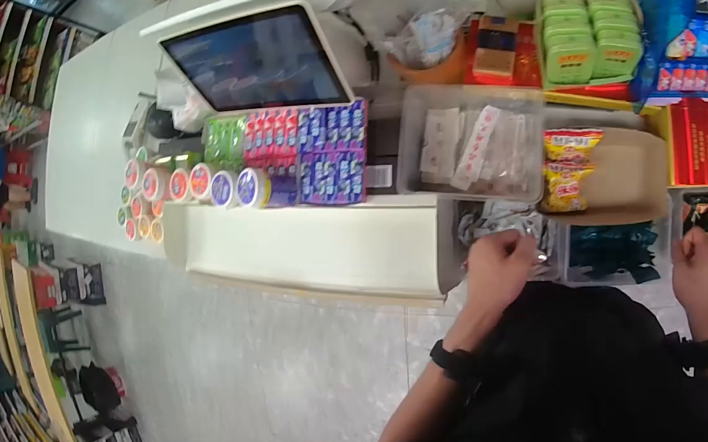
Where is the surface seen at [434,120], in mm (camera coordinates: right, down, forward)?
(123, -157, 571)

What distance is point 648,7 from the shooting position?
282mm

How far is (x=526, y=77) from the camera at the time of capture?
44.8 centimetres

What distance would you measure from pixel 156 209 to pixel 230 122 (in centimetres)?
29.9

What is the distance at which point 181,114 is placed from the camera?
0.637 metres

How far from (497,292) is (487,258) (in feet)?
0.140

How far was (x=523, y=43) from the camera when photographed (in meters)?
0.446

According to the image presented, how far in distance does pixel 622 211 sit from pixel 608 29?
1.083 ft

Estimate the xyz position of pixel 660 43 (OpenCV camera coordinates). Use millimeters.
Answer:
(321, -192, 279)

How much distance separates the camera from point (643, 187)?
49.2cm

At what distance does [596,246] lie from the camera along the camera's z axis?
571mm

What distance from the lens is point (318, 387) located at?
171.1cm

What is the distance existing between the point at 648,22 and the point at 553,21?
121mm

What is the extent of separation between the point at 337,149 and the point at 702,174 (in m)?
0.540

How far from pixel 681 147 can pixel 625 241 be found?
23.7cm

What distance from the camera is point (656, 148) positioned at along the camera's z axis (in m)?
0.467

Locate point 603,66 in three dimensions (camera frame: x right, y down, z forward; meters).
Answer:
(0.300, -0.192, 0.368)

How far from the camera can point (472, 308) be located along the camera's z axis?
38.9 cm
